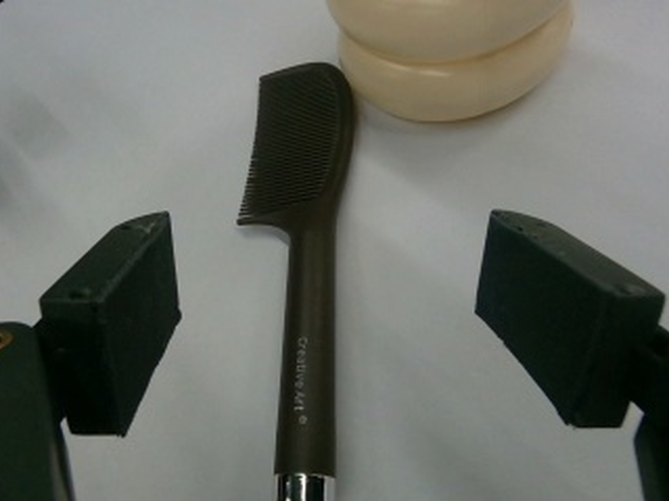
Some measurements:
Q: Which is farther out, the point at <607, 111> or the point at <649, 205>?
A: point at <607, 111>
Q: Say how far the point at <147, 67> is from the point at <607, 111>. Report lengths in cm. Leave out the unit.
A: 26.2
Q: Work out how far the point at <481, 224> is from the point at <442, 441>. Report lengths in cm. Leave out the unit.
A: 8.4
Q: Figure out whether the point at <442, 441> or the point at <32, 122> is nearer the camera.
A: point at <442, 441>
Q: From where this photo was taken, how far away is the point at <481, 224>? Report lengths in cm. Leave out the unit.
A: 18.4
